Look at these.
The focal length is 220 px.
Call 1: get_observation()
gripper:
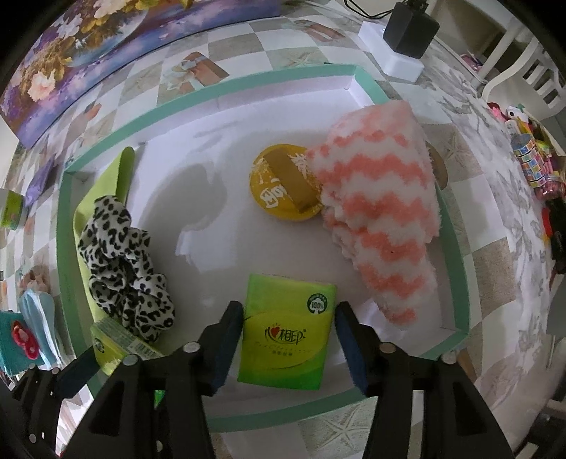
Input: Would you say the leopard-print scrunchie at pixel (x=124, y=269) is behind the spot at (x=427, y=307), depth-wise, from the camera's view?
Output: No
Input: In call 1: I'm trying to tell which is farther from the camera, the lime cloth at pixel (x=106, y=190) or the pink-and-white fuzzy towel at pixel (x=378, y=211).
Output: The lime cloth
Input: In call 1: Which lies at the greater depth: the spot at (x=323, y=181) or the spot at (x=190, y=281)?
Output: The spot at (x=190, y=281)
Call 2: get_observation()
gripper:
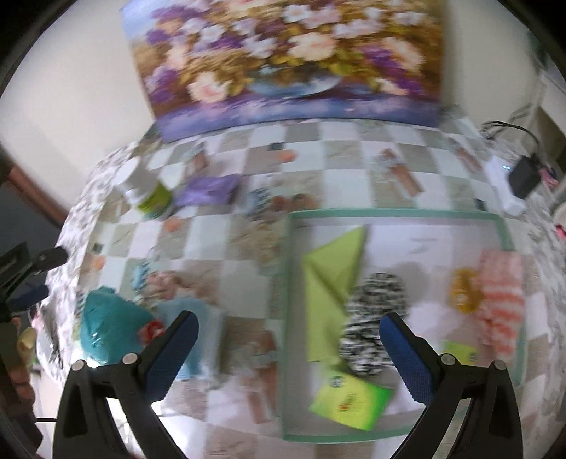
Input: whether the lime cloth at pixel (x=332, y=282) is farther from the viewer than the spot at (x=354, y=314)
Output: Yes
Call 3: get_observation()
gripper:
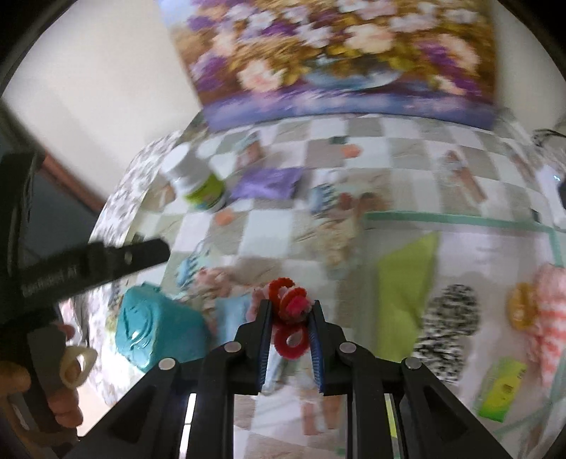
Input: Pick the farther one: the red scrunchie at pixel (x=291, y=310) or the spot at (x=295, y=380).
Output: The spot at (x=295, y=380)
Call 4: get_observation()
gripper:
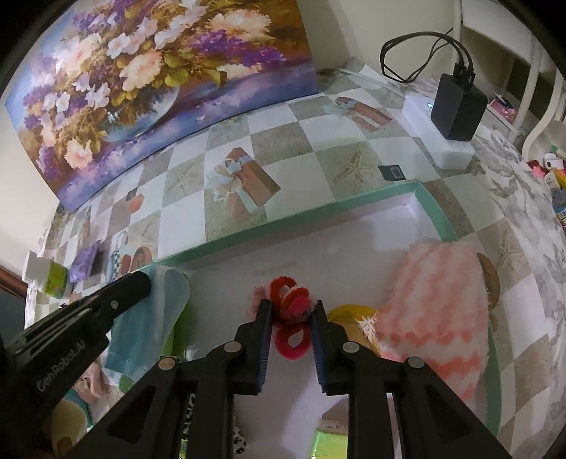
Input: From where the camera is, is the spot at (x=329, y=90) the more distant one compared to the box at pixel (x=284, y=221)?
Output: Yes
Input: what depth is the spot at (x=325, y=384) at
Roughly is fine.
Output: 64 mm
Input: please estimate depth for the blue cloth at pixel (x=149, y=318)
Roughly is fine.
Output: 119 mm
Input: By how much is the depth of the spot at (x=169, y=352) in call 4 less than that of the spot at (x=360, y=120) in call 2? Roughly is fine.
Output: 194 mm
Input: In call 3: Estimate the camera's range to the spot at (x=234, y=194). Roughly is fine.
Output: 294 mm
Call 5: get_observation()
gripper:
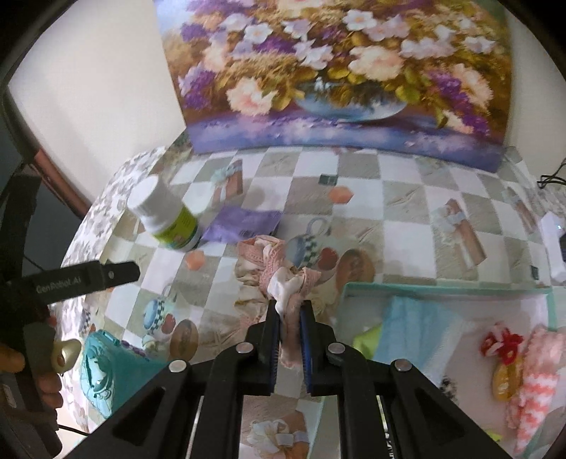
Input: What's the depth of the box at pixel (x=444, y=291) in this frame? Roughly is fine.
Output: 159 mm
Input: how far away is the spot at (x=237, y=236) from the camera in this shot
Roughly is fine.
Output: 238 mm
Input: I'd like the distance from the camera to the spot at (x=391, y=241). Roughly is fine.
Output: 221 mm
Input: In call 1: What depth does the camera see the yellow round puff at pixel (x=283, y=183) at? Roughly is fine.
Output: 124 mm
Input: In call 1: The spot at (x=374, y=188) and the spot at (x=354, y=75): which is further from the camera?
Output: The spot at (x=354, y=75)
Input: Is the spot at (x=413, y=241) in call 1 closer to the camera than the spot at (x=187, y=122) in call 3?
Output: Yes
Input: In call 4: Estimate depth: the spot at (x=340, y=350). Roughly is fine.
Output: 74 mm
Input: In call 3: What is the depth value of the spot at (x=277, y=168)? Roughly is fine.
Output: 310 mm
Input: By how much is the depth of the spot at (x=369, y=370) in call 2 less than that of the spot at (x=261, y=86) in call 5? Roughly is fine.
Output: 109 mm
